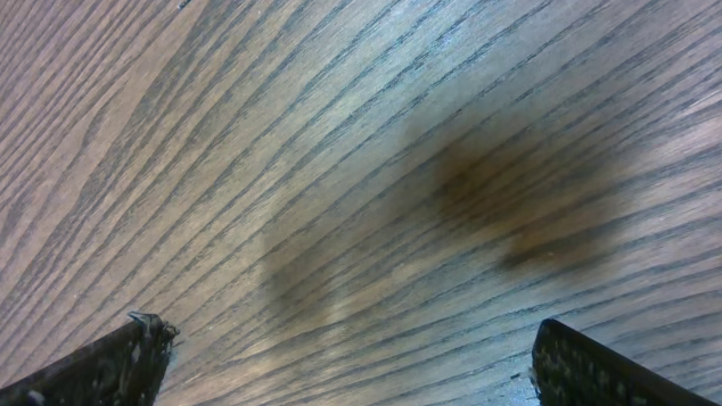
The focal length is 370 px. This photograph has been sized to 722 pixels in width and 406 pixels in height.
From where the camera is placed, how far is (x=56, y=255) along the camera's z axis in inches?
6.98

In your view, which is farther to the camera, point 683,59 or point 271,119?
point 271,119

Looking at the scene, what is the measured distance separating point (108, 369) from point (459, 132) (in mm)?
107

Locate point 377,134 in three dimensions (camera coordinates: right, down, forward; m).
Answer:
(0.005, -0.023, 0.124)

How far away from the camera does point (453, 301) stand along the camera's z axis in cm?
12.7

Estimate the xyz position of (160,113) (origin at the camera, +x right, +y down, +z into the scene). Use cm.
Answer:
(-8.0, -3.6, 14.5)

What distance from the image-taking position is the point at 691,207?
0.340 feet

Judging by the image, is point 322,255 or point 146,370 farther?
point 322,255

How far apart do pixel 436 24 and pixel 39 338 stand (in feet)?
0.805

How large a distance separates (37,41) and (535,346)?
0.222 meters

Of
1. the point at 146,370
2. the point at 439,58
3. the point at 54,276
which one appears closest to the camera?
the point at 146,370

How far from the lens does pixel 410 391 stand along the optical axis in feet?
0.455

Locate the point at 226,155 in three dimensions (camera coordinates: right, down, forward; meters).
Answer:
(-0.052, -0.018, 0.141)

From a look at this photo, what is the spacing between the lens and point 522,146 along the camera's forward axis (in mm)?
112

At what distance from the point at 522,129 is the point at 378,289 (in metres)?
0.072

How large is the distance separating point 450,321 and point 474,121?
6.8 centimetres

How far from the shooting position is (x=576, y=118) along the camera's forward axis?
107 mm

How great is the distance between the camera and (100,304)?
175 millimetres

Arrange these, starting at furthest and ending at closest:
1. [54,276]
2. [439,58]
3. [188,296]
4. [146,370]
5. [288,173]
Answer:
[54,276] > [188,296] > [288,173] > [439,58] > [146,370]

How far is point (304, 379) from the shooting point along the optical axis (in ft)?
0.495

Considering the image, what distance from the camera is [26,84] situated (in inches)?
6.37

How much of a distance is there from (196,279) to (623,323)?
0.515ft

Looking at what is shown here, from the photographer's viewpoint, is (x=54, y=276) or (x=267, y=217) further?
(x=54, y=276)
